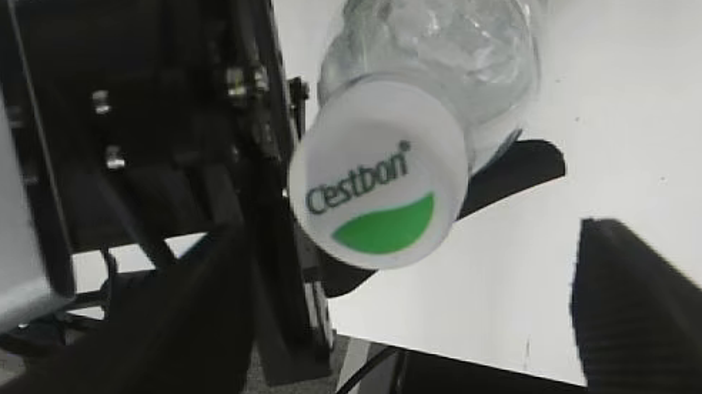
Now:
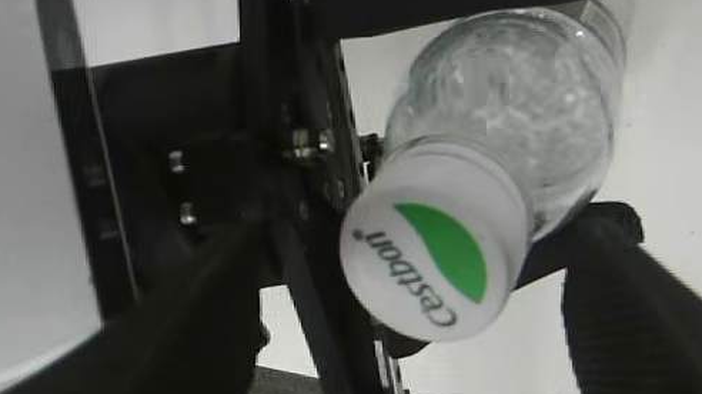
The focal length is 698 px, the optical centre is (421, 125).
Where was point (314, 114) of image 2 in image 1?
[248, 52]
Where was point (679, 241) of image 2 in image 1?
[630, 199]
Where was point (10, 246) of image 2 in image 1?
out of view
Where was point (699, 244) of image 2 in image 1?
[650, 202]
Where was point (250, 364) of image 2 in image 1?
on the gripper
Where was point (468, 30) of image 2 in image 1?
out of view
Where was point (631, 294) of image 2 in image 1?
on the gripper
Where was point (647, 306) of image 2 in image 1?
on the gripper
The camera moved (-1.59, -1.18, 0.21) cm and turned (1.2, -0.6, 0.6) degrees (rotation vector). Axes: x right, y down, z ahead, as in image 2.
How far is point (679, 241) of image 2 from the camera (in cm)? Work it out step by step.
Same point in image 1: (630, 199)
Lens distortion: small
Without the rotation = (630, 199) rotated by (-1.2, 0.6, -0.6) degrees = (639, 212)
Shift in x = 639 − 679 = -40 px
Pixels from centre = 639 − 421 = 218 px
Depth = (focal length × move right − pixels from centre × move ahead) ÷ shift = (698 × (-1.59) − 218 × 0.21) ÷ (-40) = (-1109.82 − 45.78) ÷ (-40) = -1155.6 ÷ (-40) = 28.9 cm
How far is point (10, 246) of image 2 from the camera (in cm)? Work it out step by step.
Same point in image 1: out of view, so can't triangulate
Depth ≈ 10.7 cm
